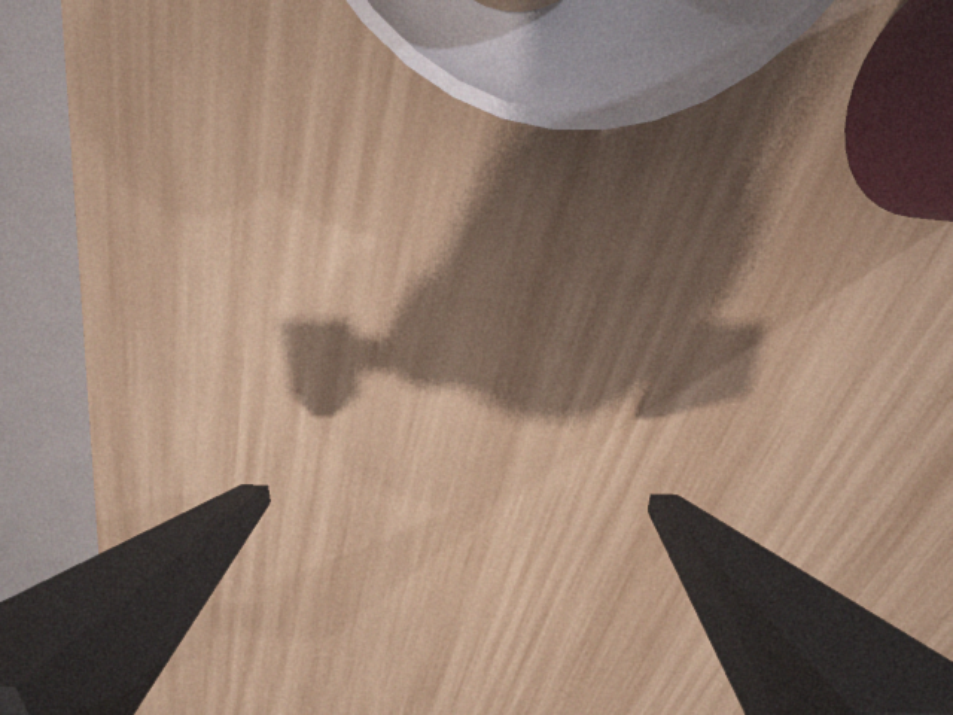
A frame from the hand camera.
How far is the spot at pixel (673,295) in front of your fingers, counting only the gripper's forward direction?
0.033 meters
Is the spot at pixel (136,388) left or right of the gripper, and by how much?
left by 0.109 meters
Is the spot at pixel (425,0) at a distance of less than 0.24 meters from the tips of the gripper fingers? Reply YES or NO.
YES
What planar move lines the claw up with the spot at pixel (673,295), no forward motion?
right by 0.065 meters, up by 0.049 meters
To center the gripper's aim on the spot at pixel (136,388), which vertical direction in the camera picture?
up
